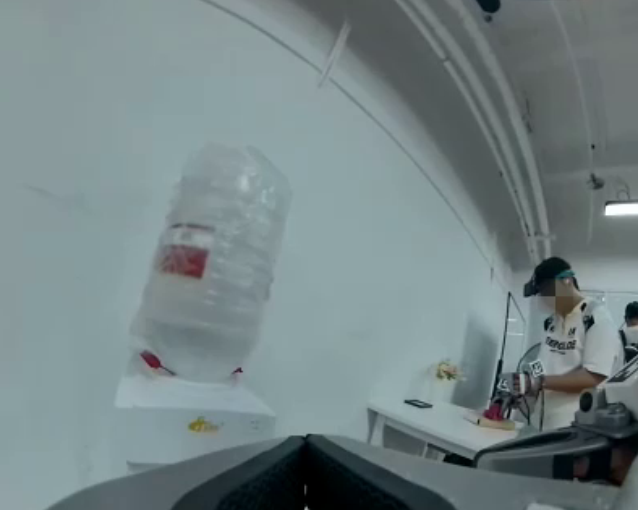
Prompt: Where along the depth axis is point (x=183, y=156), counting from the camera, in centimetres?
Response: Roughly 66.6 cm.

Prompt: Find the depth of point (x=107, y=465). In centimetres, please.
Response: Somewhere near 36.0 cm.

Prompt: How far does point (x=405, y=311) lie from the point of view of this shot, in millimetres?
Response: It's about 1272 mm away.

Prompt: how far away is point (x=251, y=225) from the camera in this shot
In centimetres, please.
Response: Roughly 48.9 cm.

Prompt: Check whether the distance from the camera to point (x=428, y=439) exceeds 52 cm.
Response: yes

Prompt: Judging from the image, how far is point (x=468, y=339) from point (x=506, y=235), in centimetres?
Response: roughly 189.2 cm

